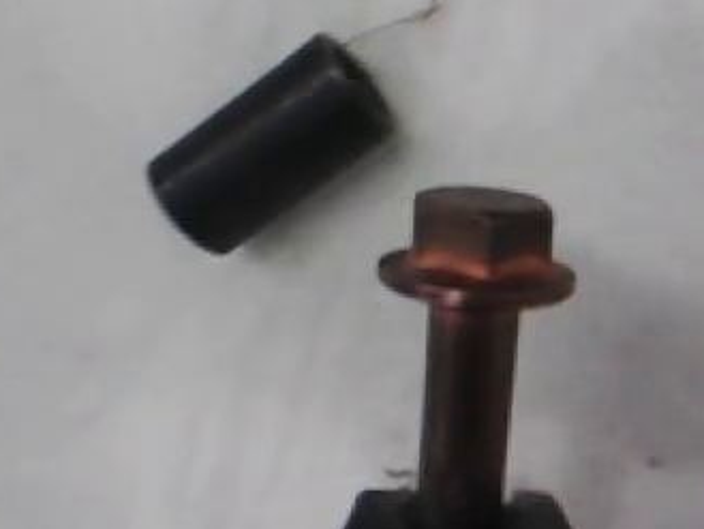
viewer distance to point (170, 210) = 6.0 in
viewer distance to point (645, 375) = 5.9 in
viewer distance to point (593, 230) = 5.9 in
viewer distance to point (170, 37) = 6.3 in
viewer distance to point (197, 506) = 6.8 in
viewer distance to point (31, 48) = 6.5 in
